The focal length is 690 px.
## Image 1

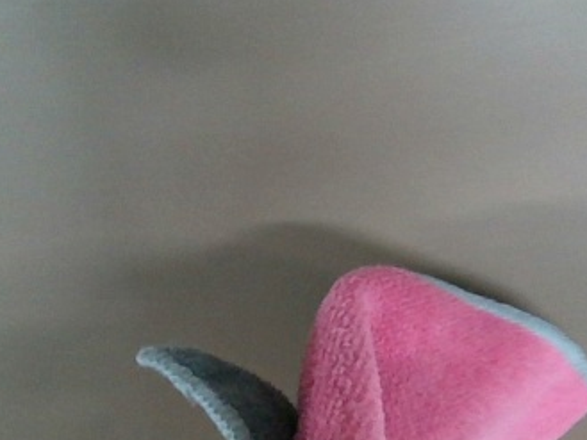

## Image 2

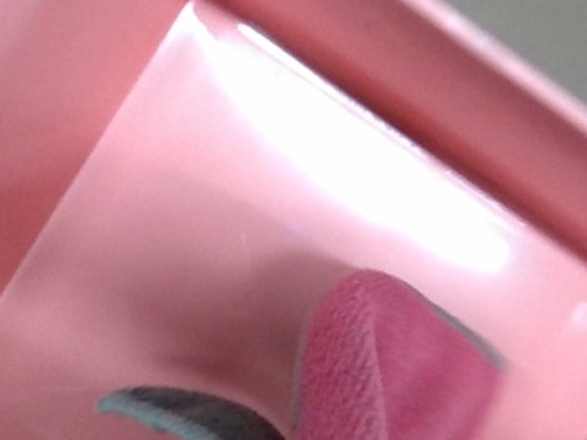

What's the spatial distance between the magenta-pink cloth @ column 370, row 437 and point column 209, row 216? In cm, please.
13.7
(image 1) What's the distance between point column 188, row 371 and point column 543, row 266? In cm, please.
12.4
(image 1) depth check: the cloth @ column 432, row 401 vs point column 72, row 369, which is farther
point column 72, row 369
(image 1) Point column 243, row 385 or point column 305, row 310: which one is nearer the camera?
point column 243, row 385
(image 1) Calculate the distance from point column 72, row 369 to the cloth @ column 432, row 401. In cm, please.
14.3
